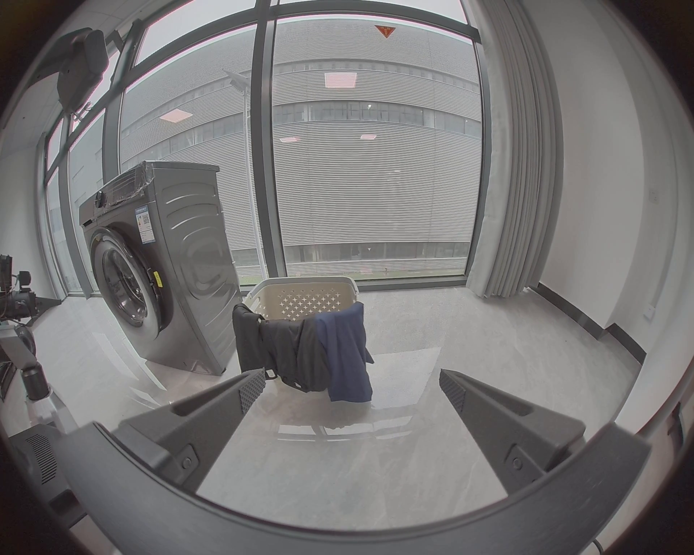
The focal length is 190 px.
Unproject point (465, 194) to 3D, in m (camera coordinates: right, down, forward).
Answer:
(0.849, -0.599, 1.159)

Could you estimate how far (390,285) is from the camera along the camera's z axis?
4.352 feet

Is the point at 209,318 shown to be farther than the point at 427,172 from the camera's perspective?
No

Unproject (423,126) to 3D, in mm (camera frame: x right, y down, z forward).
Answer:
(483, -970, 952)

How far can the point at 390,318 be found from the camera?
3.409ft

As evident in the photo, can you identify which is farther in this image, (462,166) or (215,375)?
(462,166)

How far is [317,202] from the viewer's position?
1132mm

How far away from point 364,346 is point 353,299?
0.180m

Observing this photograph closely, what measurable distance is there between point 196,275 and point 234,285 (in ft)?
0.888

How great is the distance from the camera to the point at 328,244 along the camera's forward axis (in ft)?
4.114

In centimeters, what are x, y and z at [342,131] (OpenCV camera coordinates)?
(-3.2, -87.9, 95.4)

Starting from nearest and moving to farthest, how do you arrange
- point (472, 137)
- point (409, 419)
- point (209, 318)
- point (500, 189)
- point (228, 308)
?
point (409, 419)
point (209, 318)
point (228, 308)
point (500, 189)
point (472, 137)

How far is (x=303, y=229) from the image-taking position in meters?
1.200

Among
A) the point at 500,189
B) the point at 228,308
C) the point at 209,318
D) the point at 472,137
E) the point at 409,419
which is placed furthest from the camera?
the point at 472,137

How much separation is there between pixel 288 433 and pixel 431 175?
5.019 ft

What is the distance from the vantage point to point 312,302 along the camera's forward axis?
2.524 ft

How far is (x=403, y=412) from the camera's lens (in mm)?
549

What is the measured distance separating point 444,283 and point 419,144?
1.003 m

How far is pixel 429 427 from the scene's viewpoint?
48.8cm

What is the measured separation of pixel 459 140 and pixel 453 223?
1.981 feet

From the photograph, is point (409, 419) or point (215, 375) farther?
point (215, 375)

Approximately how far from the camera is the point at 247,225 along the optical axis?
1.123 meters

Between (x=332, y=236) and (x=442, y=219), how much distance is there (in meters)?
0.789
